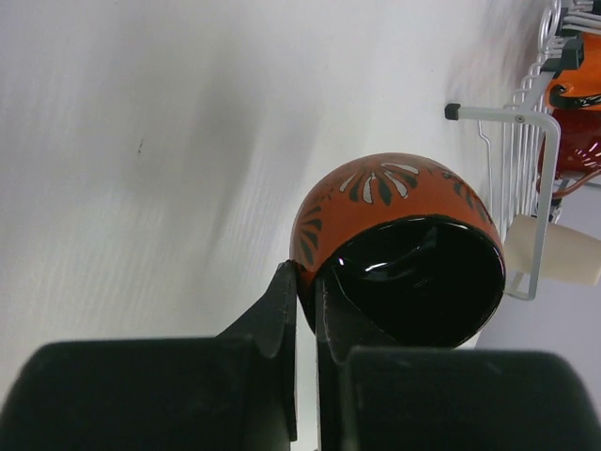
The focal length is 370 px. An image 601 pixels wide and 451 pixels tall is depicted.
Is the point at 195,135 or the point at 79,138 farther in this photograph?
the point at 195,135

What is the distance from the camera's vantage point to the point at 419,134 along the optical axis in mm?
338

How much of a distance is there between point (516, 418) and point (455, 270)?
0.133 m

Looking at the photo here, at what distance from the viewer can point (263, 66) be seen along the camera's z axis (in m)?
0.202

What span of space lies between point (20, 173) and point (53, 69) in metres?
0.042

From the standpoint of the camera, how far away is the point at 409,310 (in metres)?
0.163

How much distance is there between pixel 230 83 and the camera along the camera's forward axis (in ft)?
0.627

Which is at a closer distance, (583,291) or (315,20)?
(315,20)

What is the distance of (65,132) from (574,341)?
860 millimetres

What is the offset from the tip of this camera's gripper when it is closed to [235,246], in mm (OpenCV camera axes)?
(-45, -6, 79)

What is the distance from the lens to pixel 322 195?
0.450ft

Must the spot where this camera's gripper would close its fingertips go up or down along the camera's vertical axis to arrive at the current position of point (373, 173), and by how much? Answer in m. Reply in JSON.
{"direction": "up", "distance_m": 0.038}

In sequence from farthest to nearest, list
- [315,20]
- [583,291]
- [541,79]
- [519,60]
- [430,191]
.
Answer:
1. [583,291]
2. [519,60]
3. [541,79]
4. [315,20]
5. [430,191]

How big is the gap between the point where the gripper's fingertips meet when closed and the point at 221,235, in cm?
8.7

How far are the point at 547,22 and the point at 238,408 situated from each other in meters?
0.404

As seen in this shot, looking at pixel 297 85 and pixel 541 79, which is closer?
pixel 297 85

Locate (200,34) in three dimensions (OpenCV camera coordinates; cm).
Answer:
(-5.0, -9.1, 17.2)

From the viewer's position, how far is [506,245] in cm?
48.4

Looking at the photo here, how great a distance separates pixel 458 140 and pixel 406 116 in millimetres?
116

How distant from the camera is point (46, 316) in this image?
6.47 inches

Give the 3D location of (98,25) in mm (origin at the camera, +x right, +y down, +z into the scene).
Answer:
(-82, -79, 144)

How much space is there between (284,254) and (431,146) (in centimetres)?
19.8

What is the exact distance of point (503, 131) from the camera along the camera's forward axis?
0.475 metres

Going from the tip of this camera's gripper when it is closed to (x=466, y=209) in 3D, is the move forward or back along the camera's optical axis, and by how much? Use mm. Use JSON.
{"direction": "back", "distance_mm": 27}

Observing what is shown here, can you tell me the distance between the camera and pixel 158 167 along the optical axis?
0.179 meters

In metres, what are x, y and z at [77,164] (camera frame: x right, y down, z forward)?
(-0.097, -0.026, 0.154)

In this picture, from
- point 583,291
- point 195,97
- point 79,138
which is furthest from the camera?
point 583,291
